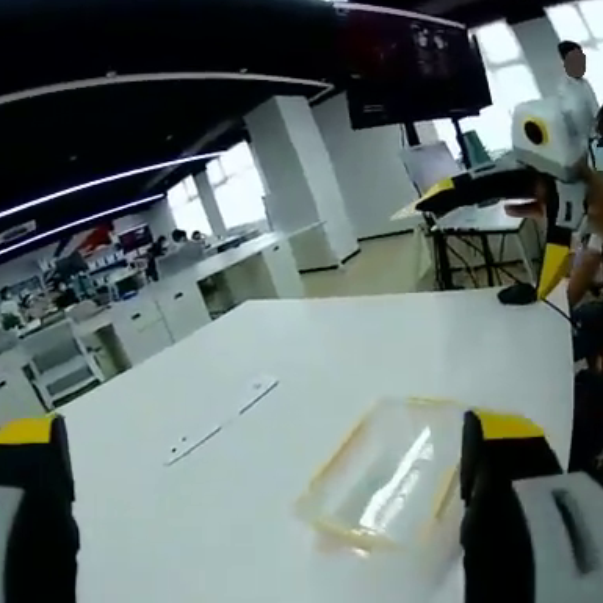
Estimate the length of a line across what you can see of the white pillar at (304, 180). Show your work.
Physical size ≈ 103.5 cm
Edge pixels: (267, 193), (334, 171)
Size in pixels = √((334 - 267)² + (193 - 171)²) = 71 px
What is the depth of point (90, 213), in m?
5.820
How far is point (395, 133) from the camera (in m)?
4.336
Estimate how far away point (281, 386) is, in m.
0.661
